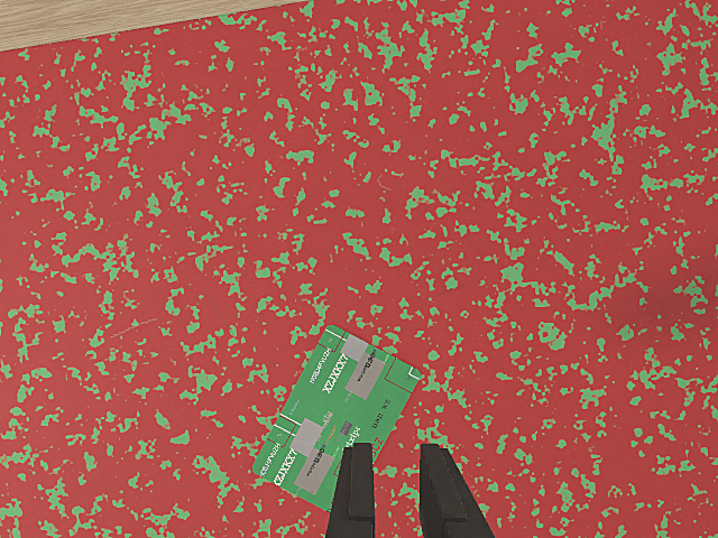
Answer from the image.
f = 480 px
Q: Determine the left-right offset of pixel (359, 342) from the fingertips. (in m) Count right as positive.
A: -0.01
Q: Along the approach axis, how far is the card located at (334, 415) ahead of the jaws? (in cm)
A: 10
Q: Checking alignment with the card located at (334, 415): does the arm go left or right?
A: left
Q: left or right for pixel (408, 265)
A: right
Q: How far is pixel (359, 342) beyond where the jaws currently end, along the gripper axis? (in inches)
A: 4
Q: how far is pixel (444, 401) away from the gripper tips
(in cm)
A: 11
